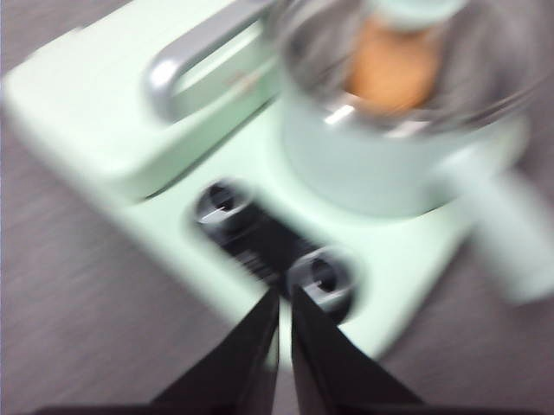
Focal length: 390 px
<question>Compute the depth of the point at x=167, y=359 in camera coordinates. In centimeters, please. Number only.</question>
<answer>27.2</answer>
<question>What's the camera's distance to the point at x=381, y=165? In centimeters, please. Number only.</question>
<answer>22.0</answer>
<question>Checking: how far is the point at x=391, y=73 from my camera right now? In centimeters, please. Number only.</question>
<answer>23.0</answer>
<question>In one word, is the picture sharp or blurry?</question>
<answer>Blurry</answer>
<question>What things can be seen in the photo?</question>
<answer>There is a pale green toy-like stove with two knobs, a pot with an orange item in it, a grey surface, and dark gripper tips at the bottom edge.</answer>
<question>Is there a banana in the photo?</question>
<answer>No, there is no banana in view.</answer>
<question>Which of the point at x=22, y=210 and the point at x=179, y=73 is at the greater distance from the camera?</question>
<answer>point at x=22, y=210</answer>
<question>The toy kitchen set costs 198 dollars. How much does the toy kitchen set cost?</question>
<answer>The toy kitchen set costs 198 dollars.</answer>
